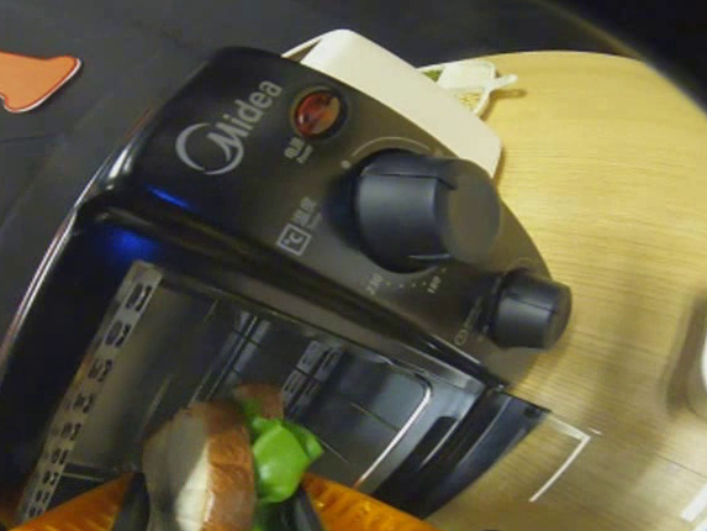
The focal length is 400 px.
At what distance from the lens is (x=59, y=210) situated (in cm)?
48.3

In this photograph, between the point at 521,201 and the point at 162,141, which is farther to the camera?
the point at 521,201

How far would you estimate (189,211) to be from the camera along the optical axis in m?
0.079

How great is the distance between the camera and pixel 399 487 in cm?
17.3

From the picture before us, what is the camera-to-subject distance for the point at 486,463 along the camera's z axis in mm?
168

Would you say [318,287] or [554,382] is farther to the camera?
[554,382]

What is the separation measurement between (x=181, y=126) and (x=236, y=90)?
1.6 centimetres

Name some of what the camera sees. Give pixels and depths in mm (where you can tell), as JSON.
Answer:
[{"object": "perforated metal side wall", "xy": [91, 388]}, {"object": "black toaster oven", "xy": [202, 250]}, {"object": "food", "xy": [222, 498], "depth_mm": 88}, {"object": "pale wooden bench", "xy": [636, 213]}, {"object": "smaller black knob", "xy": [526, 309]}, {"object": "small red indicator lamp", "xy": [318, 112], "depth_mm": 93}]

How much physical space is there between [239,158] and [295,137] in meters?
0.015

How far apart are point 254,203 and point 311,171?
1.7 centimetres

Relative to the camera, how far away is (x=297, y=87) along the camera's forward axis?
0.089 meters

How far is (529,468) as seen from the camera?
155 mm

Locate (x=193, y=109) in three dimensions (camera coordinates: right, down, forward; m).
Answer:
(-0.030, -0.040, 0.077)

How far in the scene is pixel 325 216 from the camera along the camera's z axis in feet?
0.320

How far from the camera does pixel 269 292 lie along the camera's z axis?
0.338 feet

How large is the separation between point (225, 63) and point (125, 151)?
0.109 feet

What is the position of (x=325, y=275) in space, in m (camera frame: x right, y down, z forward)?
(-0.007, 0.003, 0.100)

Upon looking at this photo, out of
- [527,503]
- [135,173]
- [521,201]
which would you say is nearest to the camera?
[135,173]
